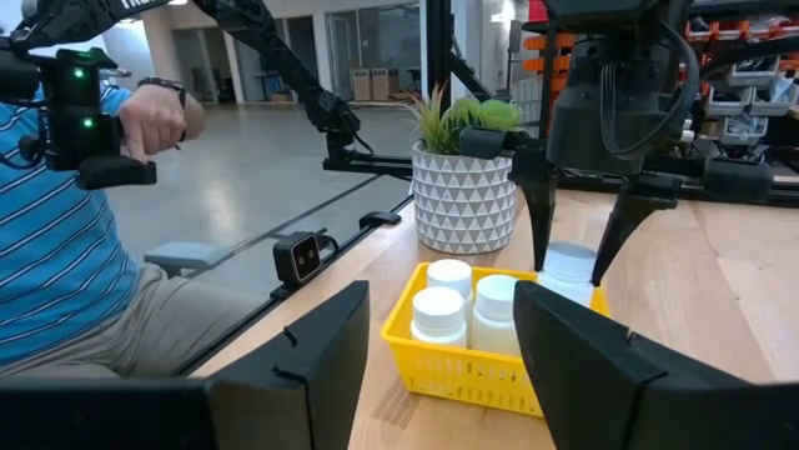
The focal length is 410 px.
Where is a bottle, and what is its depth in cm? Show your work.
Pixel: (440, 324)
Edge pixels: (438, 286), (438, 344)
Size in pixels = 344 - 286 = 58 px
True size: about 4.2 cm
Depth = focal length * true size / size in pixels = 410 * 4.2 / 58 = 29.7 cm
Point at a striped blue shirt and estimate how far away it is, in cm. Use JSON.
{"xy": [68, 268], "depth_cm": 48.3}
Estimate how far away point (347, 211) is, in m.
2.72
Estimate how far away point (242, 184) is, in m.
3.25
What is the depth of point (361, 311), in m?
0.09
